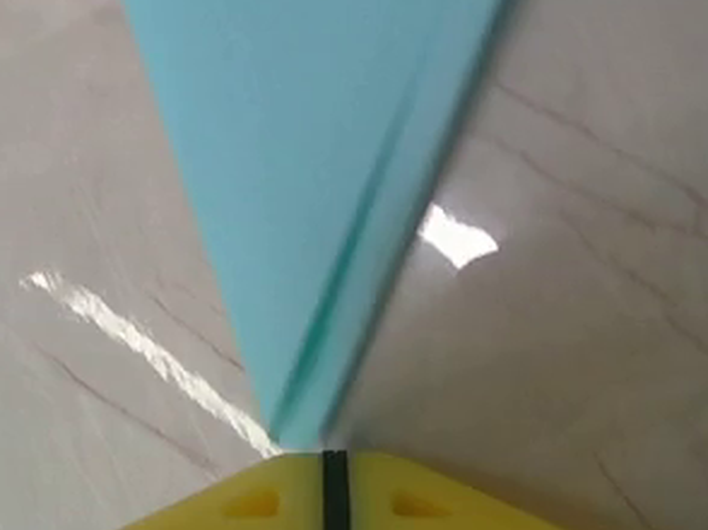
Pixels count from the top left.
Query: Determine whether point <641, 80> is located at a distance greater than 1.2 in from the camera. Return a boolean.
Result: true
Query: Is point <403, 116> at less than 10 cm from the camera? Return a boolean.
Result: true
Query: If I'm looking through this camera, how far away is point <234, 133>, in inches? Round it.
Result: 4 in
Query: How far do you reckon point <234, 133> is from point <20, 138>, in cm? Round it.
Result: 3 cm
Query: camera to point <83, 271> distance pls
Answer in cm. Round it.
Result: 11 cm
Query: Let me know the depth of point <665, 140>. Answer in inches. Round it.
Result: 3 in
